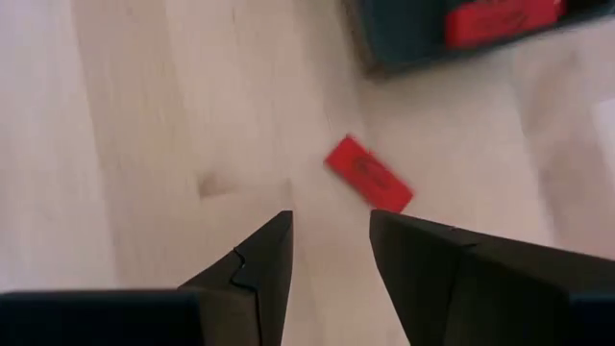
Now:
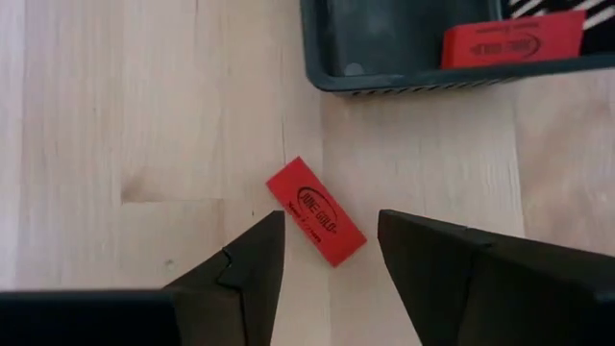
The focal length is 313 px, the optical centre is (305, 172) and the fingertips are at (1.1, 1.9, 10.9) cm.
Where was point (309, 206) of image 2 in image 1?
[363, 173]
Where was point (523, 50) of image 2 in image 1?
[512, 21]
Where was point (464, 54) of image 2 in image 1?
[464, 30]
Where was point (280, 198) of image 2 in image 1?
[338, 171]
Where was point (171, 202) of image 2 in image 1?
[244, 189]
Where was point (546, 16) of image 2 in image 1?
out of view
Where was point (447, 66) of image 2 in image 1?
[451, 41]
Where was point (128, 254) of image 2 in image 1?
[211, 242]
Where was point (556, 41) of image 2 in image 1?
[538, 11]
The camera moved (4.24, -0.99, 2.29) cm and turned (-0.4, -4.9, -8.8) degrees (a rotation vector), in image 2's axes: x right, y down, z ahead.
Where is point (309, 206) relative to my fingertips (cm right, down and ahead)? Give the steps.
Same point in image 1: (363, 173)
Lens distortion: small
Corrected for the turn = (363, 173) rotated by (0.4, 4.9, 8.8) degrees = (390, 182)
Disparity in x = 390 - 309 = 81 px
Pixels from centre = 390 - 305 = 85 px
Depth = (focal length * move right - pixels from centre * move ahead) / disparity = (313 * 4.24 - 85 * 2.29) / 81 = (1327.12 - 194.65) / 81 = 1132.47 / 81 = 14.0 cm
Right of the camera = (x - centre x) * depth / focal length = (309 - 305) * 14.0 / 313 = 0.2 cm
Down from the camera = (y - centre y) * depth / focal length = (206 - 172) * 14.0 / 313 = 1.5 cm
Offset = (right, down, depth) - fingertips = (0.2, 1.5, 14.0) - (1.1, 1.9, 10.9) = (-0.9, -0.4, 3.1) cm
Would closing now pinch that exact spot? no
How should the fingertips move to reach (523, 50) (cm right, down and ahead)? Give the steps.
Same point in image 1: (512, 21)
Lens distortion: small
Corrected for the turn = (512, 21) rotated by (0.4, 4.9, 8.8) degrees = (577, 46)
Disparity in x = 577 - 523 = 54 px
Pixels from centre = 577 - 305 = 272 px
Depth = (focal length * move right - pixels from centre * move ahead) / disparity = (313 * 4.24 - 272 * 2.29) / 54 = (1327.12 - 622.88) / 54 = 704.24 / 54 = 13.0 cm
Right of the camera = (x - centre x) * depth / focal length = (523 - 305) * 13.0 / 313 = 9.1 cm
Down from the camera = (y - centre y) * depth / focal length = (50 - 172) * 13.0 / 313 = -5.1 cm
Offset = (right, down, depth) - fingertips = (9.1, -5.1, 13.0) - (1.1, 1.9, 10.9) = (8.0, -7.0, 2.1) cm
Would closing now pinch that exact spot? no
